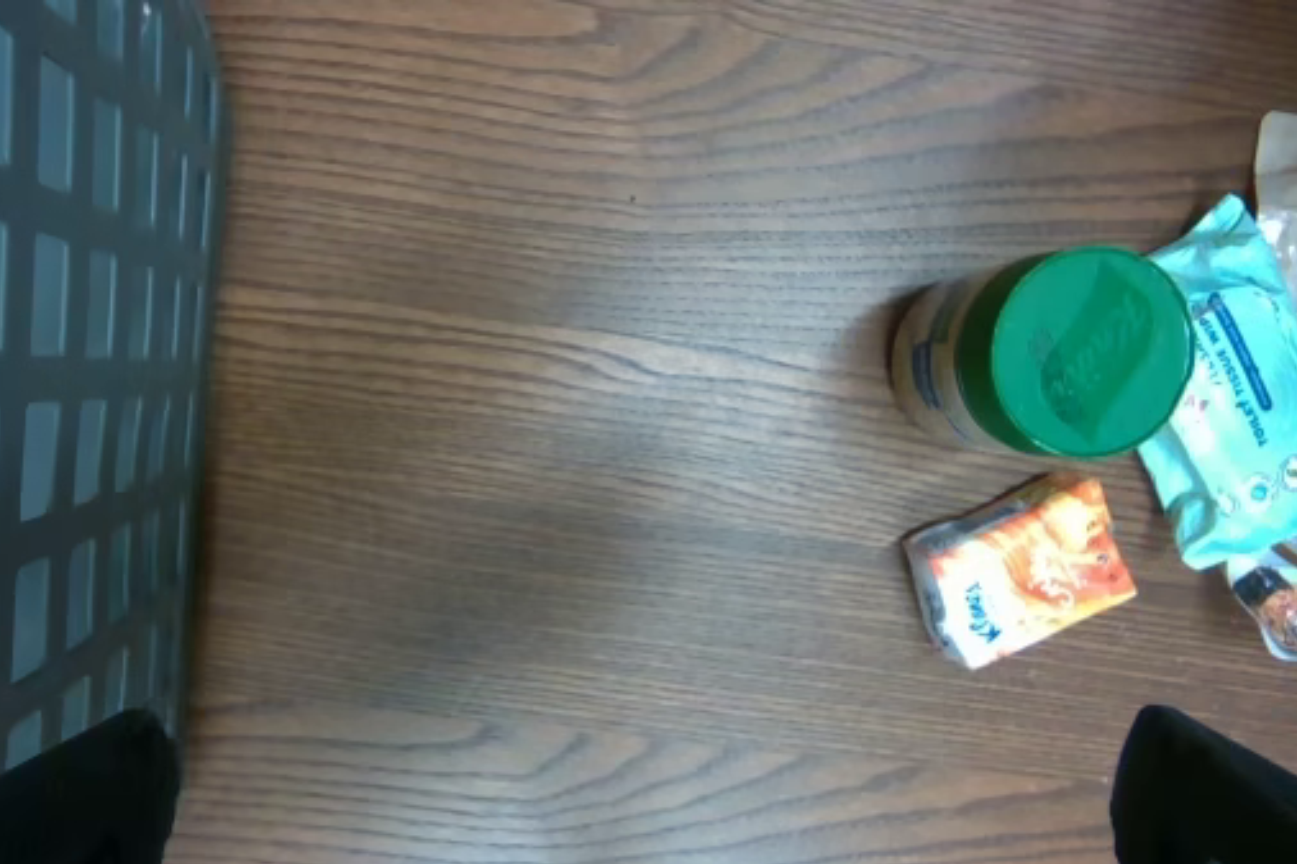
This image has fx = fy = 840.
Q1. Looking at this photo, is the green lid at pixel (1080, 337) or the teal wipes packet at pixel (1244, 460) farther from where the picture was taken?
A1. The teal wipes packet.

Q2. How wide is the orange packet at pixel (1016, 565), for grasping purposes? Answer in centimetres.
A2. About 5.4 centimetres, judging by the image.

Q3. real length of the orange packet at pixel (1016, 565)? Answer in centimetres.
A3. Roughly 7.7 centimetres.

